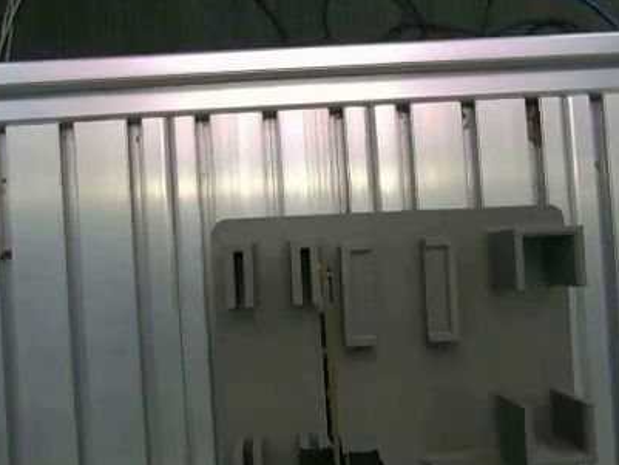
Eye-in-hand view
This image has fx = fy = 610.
<question>Can you measure the spot at pixel 462,193 to the fixture at 411,397 (cm)? Write numbers in words.</question>
<answer>twelve centimetres</answer>
<question>Where along the depth axis is the fixture at 411,397, counting from the camera (cm)? Write numbers in words.</question>
<answer>thirty-five centimetres</answer>
<question>What depth does the camera see the spot at pixel 462,193 at (cm)? Write numbers in words.</question>
<answer>thirty-seven centimetres</answer>
<question>How far does the camera sit from the spot at pixel 108,252 (cm)? Write numbers in words.</question>
<answer>thirty-five centimetres</answer>
<question>The spot at pixel 108,252 is how far from the spot at pixel 90,420 (cm)? Write numbers in words.</question>
<answer>ten centimetres</answer>
<question>Depth of the spot at pixel 107,91 from the viewer (cm)? Write numbers in words.</question>
<answer>thirty-six centimetres</answer>
<question>For this image, is the spot at pixel 90,420 less than 90 centimetres away from the camera? (yes/no)</question>
<answer>yes</answer>
<question>If I drew a straight line from the spot at pixel 263,175 to the spot at pixel 67,85, how long would it be (cm)? Write numbers in words.</question>
<answer>thirteen centimetres</answer>
